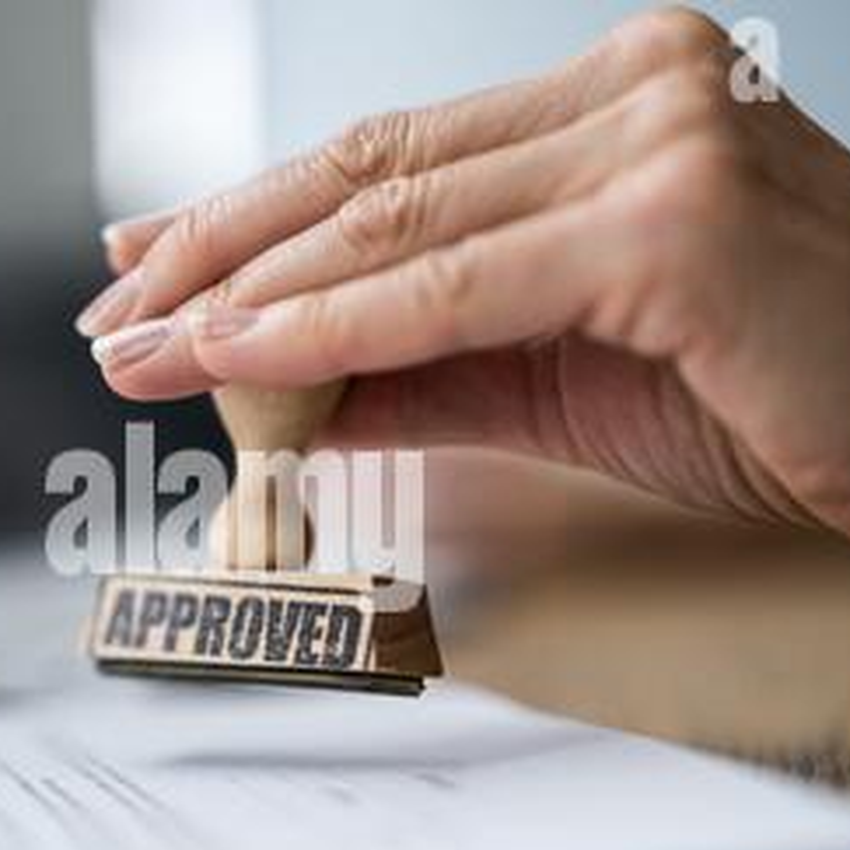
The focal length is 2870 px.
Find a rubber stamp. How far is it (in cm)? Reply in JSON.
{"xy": [267, 582], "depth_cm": 45.7}
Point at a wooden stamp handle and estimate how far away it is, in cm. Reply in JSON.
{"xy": [278, 487], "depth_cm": 48.5}
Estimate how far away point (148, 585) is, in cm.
46.3
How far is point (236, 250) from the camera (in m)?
0.477
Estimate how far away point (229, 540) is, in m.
0.479
